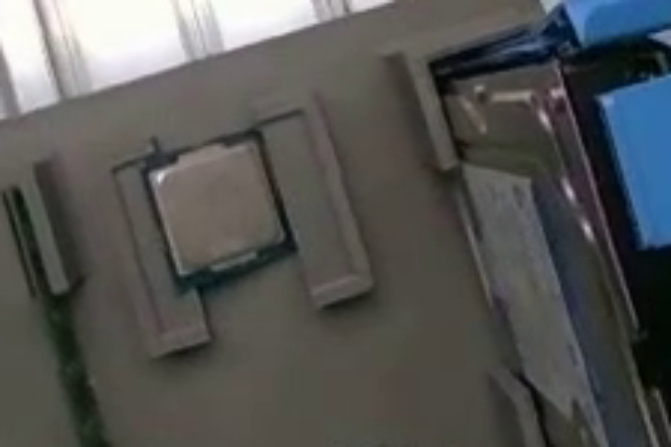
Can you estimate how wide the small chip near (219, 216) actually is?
3.1cm
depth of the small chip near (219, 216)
32.6cm
